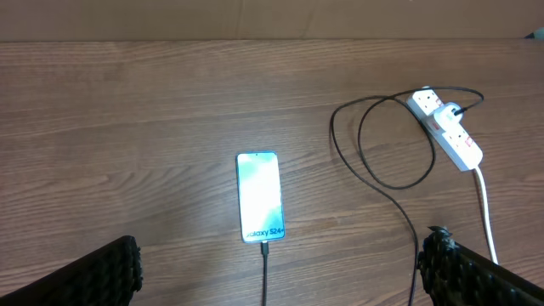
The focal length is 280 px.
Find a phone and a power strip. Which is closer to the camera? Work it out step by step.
Phone: at (257, 166), depth ≈ 50.8 cm
Power strip: at (433, 111), depth ≈ 58.6 cm
Depths: 50.8 < 58.6
Closer to the camera: phone
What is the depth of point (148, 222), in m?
0.453
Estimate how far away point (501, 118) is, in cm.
67.9
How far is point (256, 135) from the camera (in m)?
0.531
